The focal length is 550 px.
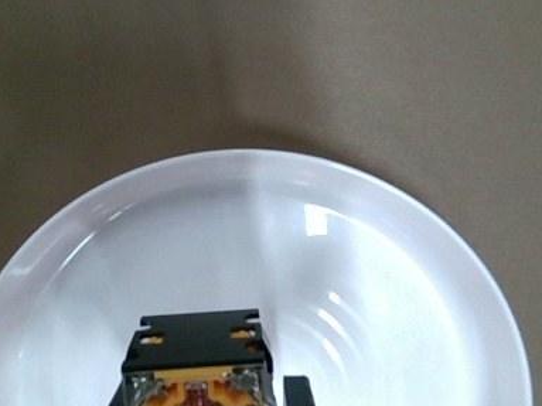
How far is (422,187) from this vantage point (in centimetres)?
18.5

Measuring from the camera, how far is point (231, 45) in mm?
174

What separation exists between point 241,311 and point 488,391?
0.101 meters

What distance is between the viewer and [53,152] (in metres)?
0.175

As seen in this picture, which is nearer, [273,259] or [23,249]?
[23,249]

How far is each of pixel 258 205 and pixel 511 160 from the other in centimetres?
8.6

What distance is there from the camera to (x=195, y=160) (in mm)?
163

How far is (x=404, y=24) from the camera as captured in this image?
0.176 m

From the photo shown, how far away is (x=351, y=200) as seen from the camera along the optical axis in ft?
0.574

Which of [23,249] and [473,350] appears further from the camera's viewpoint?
[473,350]

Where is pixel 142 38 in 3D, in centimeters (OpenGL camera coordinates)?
(-4.1, 5.2, -17.2)

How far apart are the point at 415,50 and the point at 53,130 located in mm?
120

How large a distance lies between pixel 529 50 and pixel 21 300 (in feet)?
0.599

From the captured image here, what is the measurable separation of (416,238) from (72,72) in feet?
0.400

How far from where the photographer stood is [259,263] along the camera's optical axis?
0.183 metres

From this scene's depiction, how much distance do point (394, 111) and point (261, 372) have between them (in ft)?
0.329

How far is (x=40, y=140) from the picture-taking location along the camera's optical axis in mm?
175

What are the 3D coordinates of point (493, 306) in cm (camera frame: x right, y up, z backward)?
(7.1, -3.3, -17.7)

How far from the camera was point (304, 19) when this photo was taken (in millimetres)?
174

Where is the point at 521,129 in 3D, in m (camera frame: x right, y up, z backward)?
(0.083, 0.024, -0.184)
